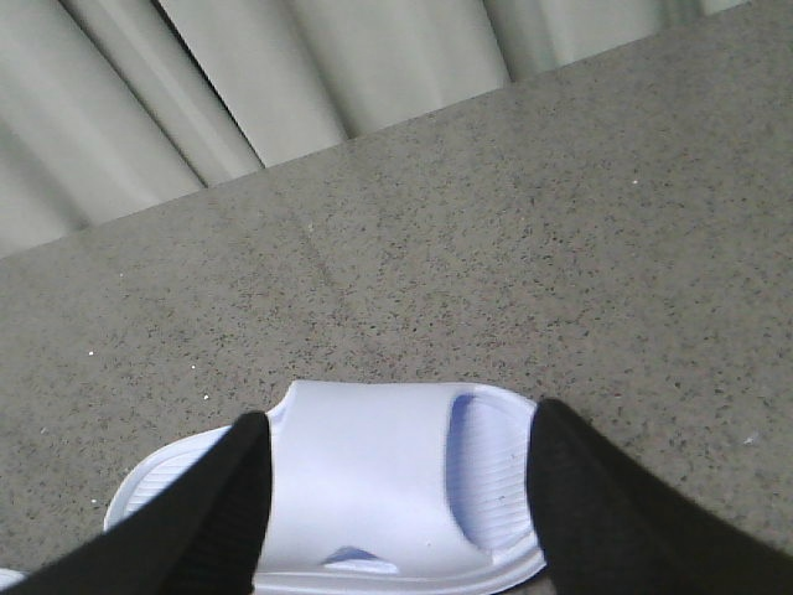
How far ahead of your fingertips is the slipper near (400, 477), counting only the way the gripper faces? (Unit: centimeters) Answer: It's 10.7cm.
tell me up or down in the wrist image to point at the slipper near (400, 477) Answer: Down, toward the slipper near (400, 477).
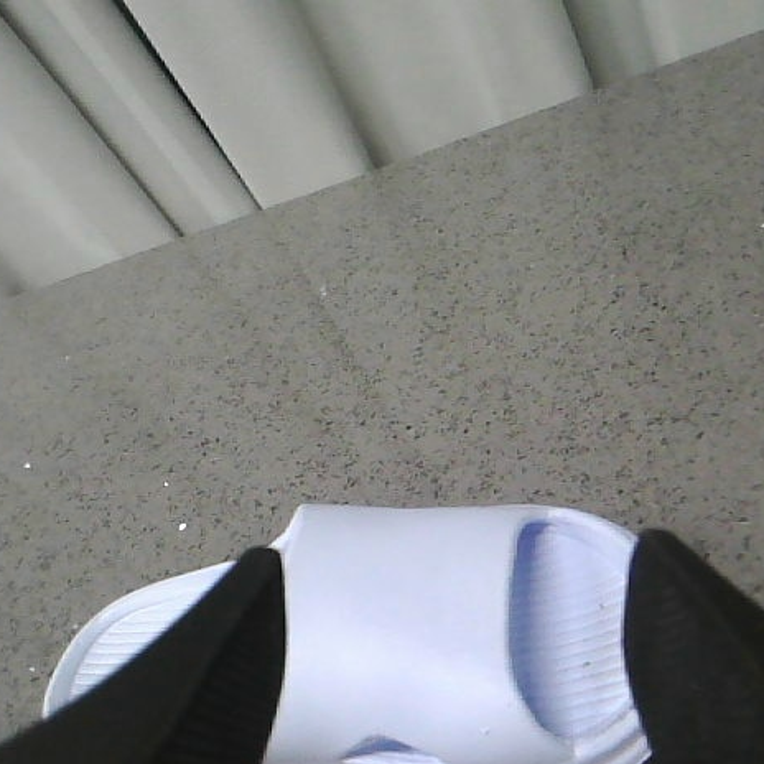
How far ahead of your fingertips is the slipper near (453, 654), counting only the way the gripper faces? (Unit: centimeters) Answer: It's 9.4cm.
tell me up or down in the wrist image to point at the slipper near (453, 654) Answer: Down, toward the slipper near (453, 654).
